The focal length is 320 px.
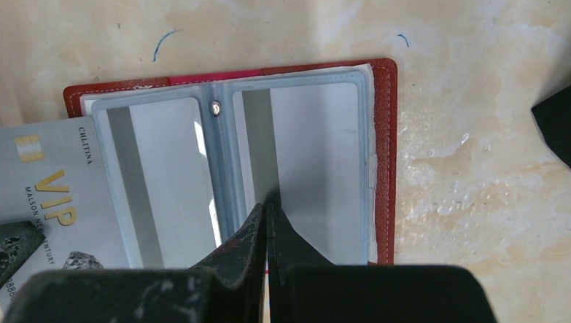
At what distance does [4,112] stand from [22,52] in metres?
0.04

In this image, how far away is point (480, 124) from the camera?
13.8 centimetres

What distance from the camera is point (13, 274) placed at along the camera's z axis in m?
0.13

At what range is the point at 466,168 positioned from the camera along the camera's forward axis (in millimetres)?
143

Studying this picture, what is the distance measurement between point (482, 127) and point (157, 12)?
0.505 ft

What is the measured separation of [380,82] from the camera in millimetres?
138

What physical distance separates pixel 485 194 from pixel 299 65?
0.10 metres

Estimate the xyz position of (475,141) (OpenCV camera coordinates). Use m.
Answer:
(0.083, -0.009, 0.139)

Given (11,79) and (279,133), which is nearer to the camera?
(279,133)

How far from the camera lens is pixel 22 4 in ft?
0.50

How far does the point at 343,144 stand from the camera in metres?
0.14

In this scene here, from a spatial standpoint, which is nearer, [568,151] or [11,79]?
[568,151]

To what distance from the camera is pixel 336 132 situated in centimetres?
13.8

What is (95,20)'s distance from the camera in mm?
148

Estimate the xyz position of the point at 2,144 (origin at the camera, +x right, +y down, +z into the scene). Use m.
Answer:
(-0.119, -0.007, 0.128)

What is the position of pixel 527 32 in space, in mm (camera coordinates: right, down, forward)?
(96, -51, 127)

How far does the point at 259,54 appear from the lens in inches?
5.61

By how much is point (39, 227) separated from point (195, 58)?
0.344 ft

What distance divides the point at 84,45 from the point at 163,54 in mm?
42
